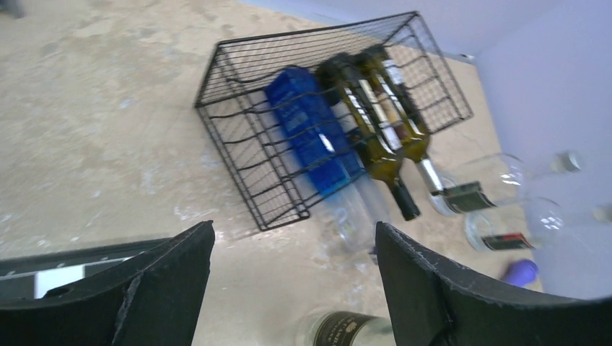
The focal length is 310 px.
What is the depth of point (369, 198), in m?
0.454
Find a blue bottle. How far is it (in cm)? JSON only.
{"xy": [328, 158], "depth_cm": 42.9}
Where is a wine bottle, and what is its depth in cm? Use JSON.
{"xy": [491, 179], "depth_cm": 52.0}
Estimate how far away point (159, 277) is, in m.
0.093
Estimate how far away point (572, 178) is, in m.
0.710
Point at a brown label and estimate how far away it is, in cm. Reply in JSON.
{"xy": [341, 327], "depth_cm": 35.2}
